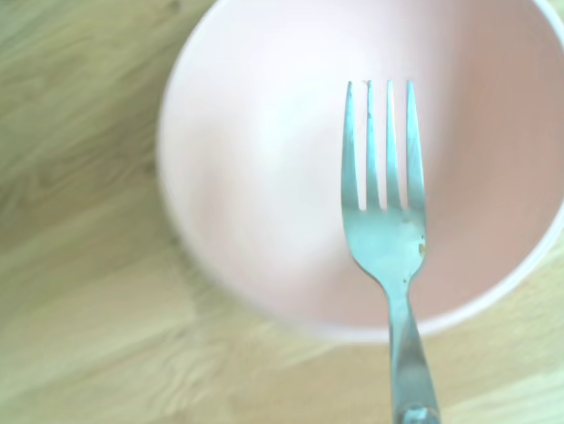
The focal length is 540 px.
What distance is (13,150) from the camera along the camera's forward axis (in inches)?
16.32

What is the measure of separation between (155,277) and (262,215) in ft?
0.303

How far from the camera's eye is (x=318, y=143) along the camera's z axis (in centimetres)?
34.6

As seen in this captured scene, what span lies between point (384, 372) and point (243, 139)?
6.40 inches

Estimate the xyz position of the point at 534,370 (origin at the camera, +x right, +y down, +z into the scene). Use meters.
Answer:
(0.138, 0.087, 0.299)

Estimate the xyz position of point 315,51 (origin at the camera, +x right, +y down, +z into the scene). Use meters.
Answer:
(0.021, -0.099, 0.338)

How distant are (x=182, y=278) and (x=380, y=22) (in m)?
0.205

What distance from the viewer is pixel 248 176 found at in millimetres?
335

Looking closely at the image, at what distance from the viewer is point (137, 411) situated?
0.353 meters

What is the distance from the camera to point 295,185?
1.120ft

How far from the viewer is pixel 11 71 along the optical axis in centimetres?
42.8

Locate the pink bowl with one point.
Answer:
[261, 202]

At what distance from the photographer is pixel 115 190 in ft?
1.269

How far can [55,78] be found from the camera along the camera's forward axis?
0.416 metres

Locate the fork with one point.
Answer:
[388,237]

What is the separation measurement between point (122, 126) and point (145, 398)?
18.8 cm
